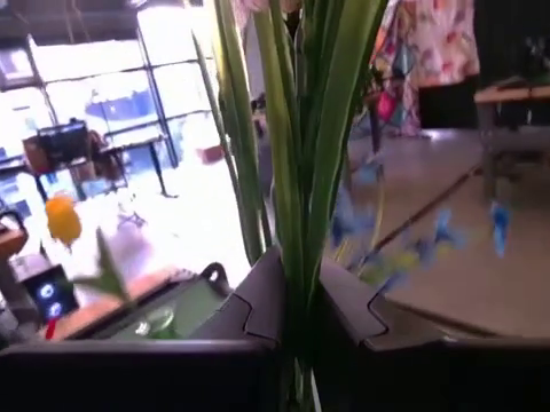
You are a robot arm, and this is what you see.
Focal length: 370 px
Operator: How far back from the lens is the point at (462, 290)?
Robot: 2.00 m
Operator: How far back from the lens is the point at (56, 31)?
Robot: 4.05 m
Operator: How far back from the lens is the point at (131, 181)?
Robot: 4.65 m
